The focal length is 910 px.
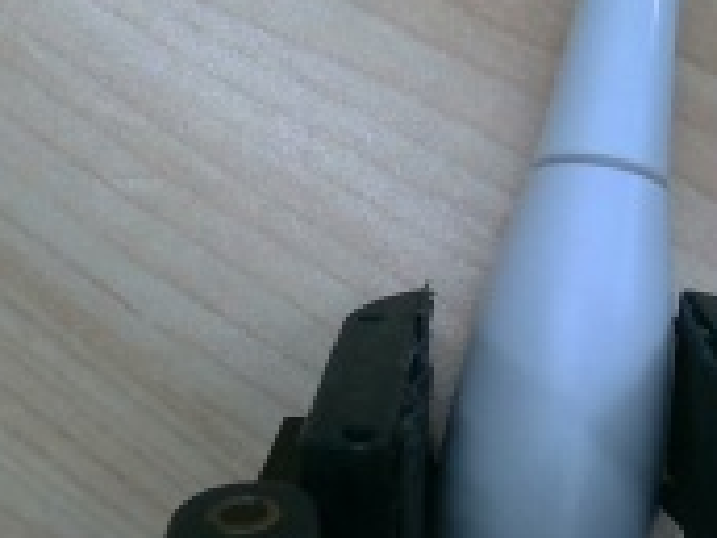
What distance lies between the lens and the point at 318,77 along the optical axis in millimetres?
122

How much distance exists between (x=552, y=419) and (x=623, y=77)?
0.111 feet

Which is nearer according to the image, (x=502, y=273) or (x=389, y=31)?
(x=502, y=273)

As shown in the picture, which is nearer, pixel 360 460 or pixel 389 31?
pixel 360 460

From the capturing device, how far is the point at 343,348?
0.085m

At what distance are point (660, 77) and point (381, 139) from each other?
4.2cm

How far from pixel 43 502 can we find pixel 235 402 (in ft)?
0.085

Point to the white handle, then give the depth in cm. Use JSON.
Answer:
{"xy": [577, 414], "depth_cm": 8.0}

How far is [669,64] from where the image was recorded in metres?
0.089

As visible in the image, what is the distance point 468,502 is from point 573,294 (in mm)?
22

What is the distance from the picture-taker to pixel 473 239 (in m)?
0.116

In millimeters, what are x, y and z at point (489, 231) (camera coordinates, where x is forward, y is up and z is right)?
(116, 5, 17)

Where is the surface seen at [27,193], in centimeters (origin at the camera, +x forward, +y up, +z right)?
(12.2, 0.9, -4.1)

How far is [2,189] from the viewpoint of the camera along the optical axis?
0.402ft

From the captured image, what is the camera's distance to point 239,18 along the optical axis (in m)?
0.124

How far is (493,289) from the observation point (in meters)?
0.088

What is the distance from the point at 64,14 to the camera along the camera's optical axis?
0.126 metres
